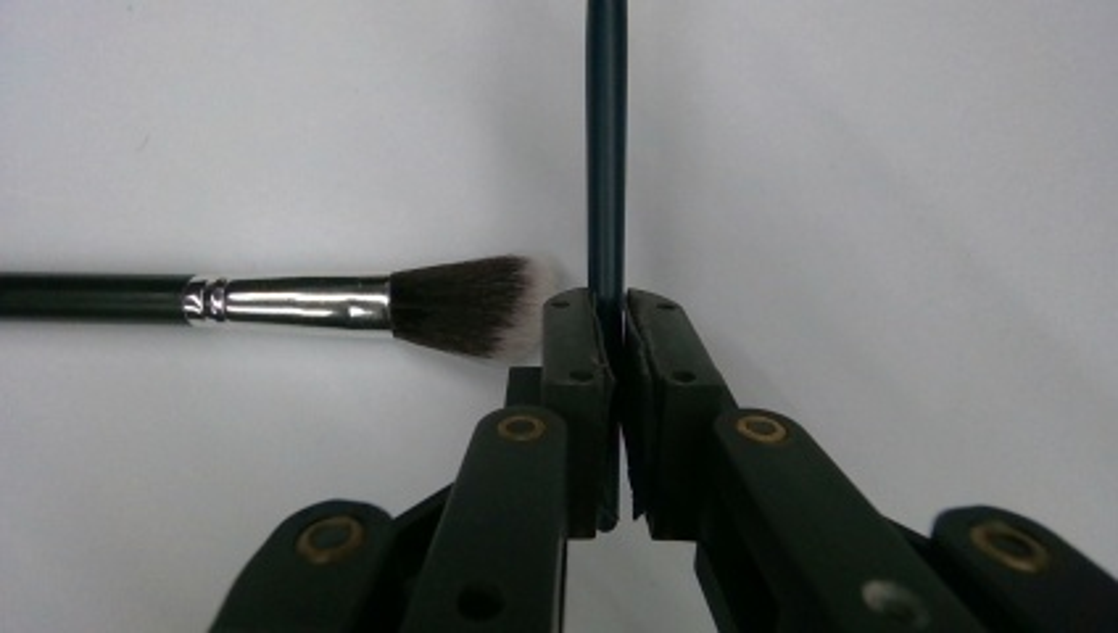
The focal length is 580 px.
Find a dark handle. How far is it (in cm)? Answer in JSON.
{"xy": [40, 296], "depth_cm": 12.8}
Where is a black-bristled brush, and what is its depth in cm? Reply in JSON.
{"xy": [460, 309], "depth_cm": 12.4}
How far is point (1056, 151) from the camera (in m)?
0.149
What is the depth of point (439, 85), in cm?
14.5
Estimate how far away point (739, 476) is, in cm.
6.3
